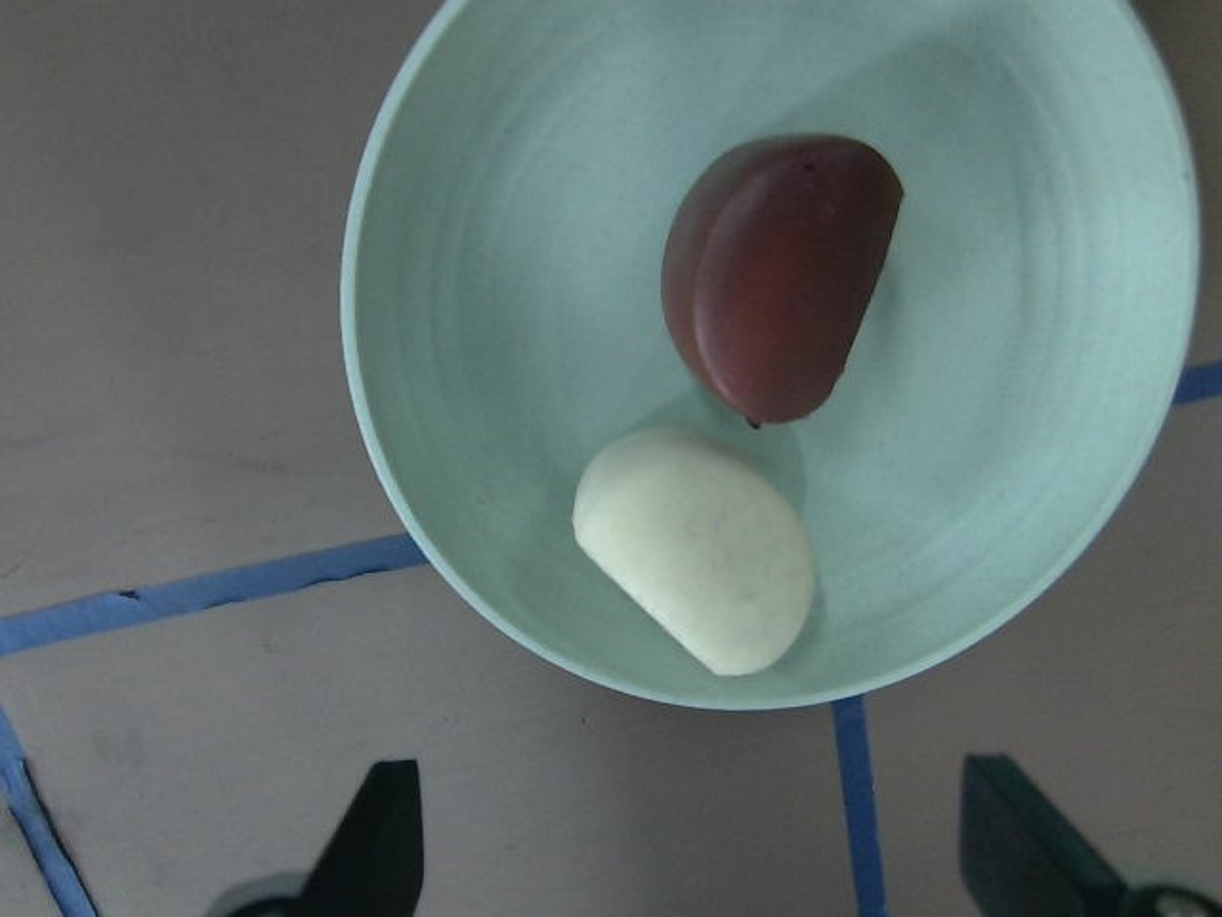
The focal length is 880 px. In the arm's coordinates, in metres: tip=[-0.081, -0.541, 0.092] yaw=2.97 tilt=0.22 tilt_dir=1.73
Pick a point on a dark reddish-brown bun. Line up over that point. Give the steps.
Dark reddish-brown bun: pixel (774, 274)
Where the gripper would land: (652, 637)
Gap right in the picture ≈ 0.025 m
Gap up in the picture ≈ 0.084 m
Picture right, in the arm's axes = (cos(yaw), sin(yaw)) = (cos(2.97), sin(2.97)) = (-0.985, 0.171)
Picture up, in the arm's axes = (-sin(yaw), cos(yaw)) = (-0.171, -0.985)
Move = gap right * picture right + gap up * picture up = 0.025 * (-0.985, 0.171) + 0.084 * (-0.171, -0.985) = (-0.039, -0.078) m
Goal = tip + move = (-0.081, -0.541) + (-0.039, -0.078) = (-0.120, -0.619) m
Length of the move = sqrt((-0.039)^2 + (-0.078)^2) = 0.087 m
Lined up before the move (within 0.02 m)? 0.087 >= 0.02, so no
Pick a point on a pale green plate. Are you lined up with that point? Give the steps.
Pale green plate: pixel (499, 287)
Where the gripper would land: (652, 637)
Gap right in the picture ≈ -0.033 m
Gap up in the picture ≈ 0.079 m
Picture right, in the arm's axes = (cos(yaw), sin(yaw)) = (cos(2.97), sin(2.97)) = (-0.985, 0.171)
Picture up, in the arm's axes = (-sin(yaw), cos(yaw)) = (-0.171, -0.985)
Move = gap right * picture right + gap up * picture up = -0.033 * (-0.985, 0.171) + 0.079 * (-0.171, -0.985) = (0.019, -0.083) m
Goal = tip + move = (-0.081, -0.541) + (0.019, -0.083) = (-0.062, -0.624) m
Length of the move = sqrt(0.019^2 + (-0.083)^2) = 0.085 m
Lined up (within 0.02 m)? 0.085 >= 0.02, so no
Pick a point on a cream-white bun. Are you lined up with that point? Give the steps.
Cream-white bun: pixel (697, 547)
Where the gripper would land: (652, 637)
Gap right in the picture ≈ 0.010 m
Gap up in the picture ≈ 0.023 m
Picture right, in the arm's axes = (cos(yaw), sin(yaw)) = (cos(2.97), sin(2.97)) = (-0.985, 0.171)
Picture up, in the arm's axes = (-sin(yaw), cos(yaw)) = (-0.171, -0.985)
Move = gap right * picture right + gap up * picture up = 0.010 * (-0.985, 0.171) + 0.023 * (-0.171, -0.985) = (-0.014, -0.021) m
Goal = tip + move = (-0.081, -0.541) + (-0.014, -0.021) = (-0.095, -0.562) m
Length of the move = sqrt((-0.014)^2 + (-0.021)^2) = 0.025 m
Lined up (within 0.02 m)? 0.025 >= 0.02, so no
